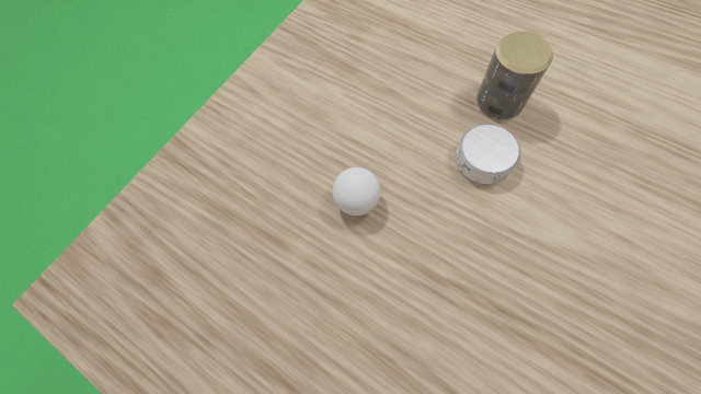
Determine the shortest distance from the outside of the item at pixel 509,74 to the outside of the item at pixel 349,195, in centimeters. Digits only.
21.3
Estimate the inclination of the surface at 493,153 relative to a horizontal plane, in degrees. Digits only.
0
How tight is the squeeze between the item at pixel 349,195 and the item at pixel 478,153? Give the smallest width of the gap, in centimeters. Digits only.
12.3
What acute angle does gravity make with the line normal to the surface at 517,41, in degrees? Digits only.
0
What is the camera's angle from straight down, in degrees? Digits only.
23
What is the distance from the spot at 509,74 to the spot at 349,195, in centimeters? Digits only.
26.6
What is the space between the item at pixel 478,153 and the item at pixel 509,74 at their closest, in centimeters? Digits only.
3.2
